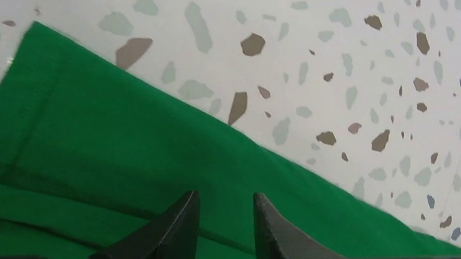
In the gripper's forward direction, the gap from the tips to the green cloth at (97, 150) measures 3.0 cm.
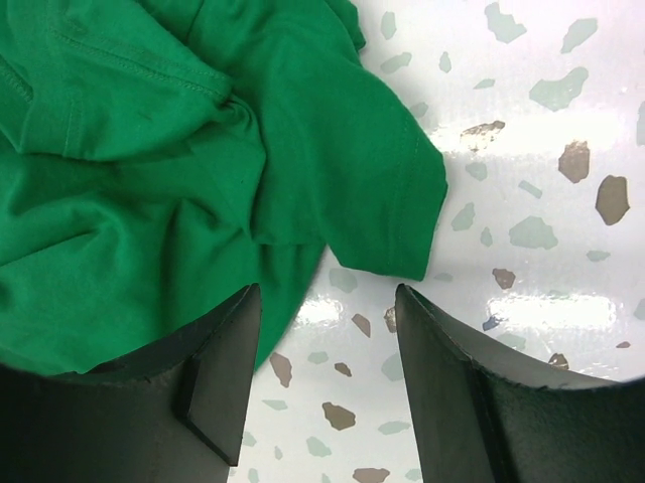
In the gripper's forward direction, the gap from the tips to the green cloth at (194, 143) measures 8.1 cm.
